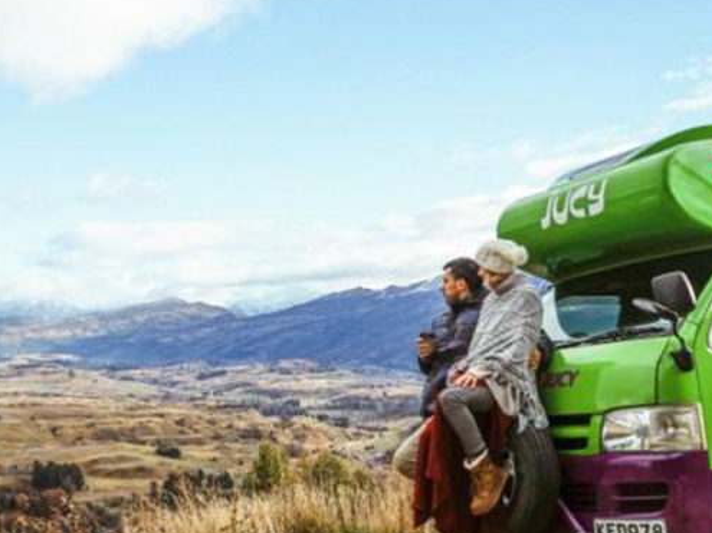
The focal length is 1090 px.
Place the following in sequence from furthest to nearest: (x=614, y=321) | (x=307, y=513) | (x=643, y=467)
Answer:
(x=307, y=513) > (x=614, y=321) > (x=643, y=467)

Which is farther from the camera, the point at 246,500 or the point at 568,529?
the point at 246,500

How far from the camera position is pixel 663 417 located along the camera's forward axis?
258 inches

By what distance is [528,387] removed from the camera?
7021 millimetres

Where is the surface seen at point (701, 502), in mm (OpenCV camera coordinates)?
(2013, 1379, 6455)

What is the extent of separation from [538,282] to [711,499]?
244 cm

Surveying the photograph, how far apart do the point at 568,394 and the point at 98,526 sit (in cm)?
652

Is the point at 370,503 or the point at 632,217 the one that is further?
the point at 370,503

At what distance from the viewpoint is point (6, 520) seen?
12.3 metres

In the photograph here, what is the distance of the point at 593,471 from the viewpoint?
6.82m

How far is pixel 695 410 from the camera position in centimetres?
652

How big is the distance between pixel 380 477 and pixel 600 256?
16.4 ft

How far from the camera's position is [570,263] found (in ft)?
27.0

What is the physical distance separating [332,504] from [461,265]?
4.11 metres

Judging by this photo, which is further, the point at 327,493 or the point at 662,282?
the point at 327,493

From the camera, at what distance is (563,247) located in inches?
319

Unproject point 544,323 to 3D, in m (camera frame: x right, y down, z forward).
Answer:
(1.39, 0.43, 8.16)

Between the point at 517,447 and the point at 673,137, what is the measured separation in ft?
7.93

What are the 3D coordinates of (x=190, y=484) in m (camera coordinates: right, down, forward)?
(-1.78, 2.36, 11.62)

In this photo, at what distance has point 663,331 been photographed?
693 centimetres

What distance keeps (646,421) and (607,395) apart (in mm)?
296

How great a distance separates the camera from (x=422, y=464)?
24.0 ft

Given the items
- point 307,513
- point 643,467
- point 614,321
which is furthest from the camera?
point 307,513
